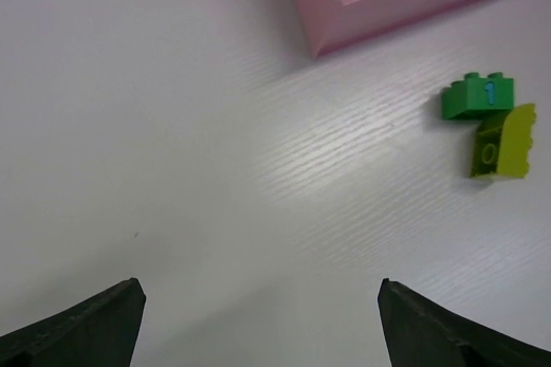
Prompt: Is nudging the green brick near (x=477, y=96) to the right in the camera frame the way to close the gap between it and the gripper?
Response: no

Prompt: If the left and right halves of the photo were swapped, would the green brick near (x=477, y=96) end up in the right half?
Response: no

